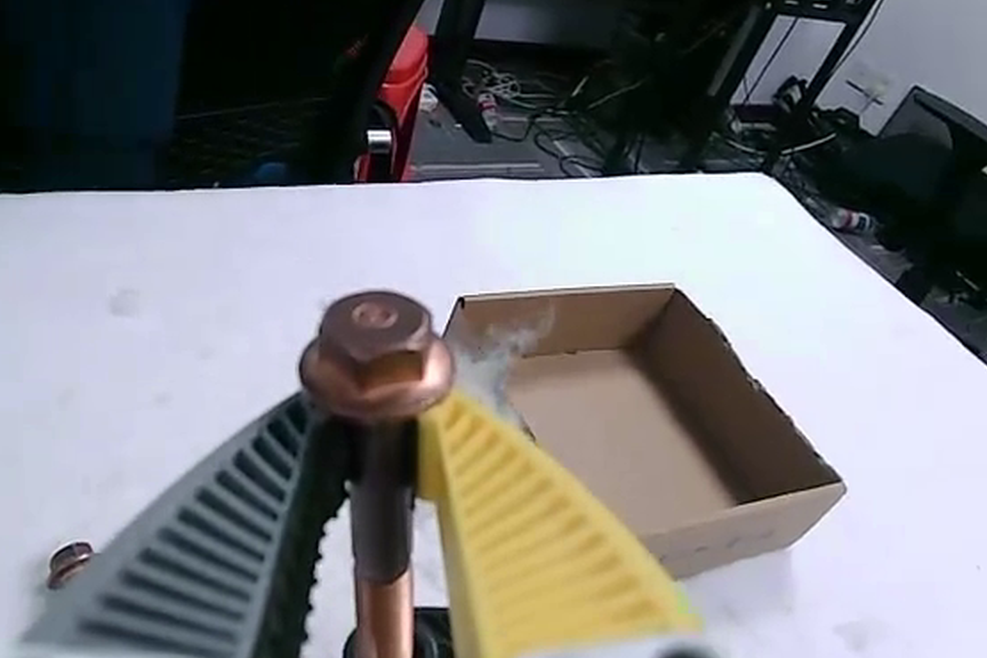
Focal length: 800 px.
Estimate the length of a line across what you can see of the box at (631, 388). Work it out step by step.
Actual span ~ 17.0 cm
Edges: (543, 292), (778, 549)
Apparent span = sqrt((778 - 543)**2 + (549 - 292)**2) = 348 px
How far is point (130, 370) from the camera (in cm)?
38.8
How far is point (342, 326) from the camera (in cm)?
11.3
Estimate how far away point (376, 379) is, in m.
0.109
